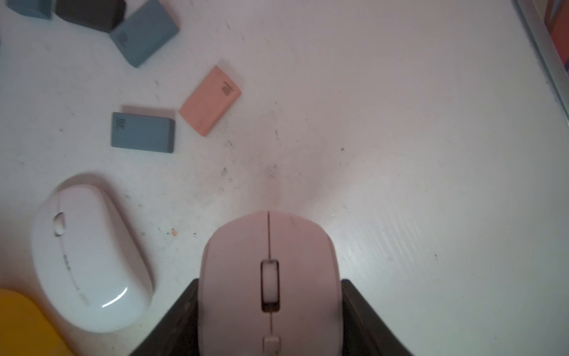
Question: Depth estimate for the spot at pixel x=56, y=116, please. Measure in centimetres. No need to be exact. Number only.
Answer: 16

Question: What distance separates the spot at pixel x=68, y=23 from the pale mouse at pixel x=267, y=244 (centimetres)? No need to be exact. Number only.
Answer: 22

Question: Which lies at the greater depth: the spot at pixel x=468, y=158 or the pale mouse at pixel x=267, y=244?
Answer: spot at pixel x=468, y=158

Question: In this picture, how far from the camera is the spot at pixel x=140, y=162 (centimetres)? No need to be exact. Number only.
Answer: 16

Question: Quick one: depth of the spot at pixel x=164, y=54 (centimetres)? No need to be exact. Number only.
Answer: 16

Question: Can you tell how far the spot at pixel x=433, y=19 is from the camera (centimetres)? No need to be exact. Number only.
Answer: 16

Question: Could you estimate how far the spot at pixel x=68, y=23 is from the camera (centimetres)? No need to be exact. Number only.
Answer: 15

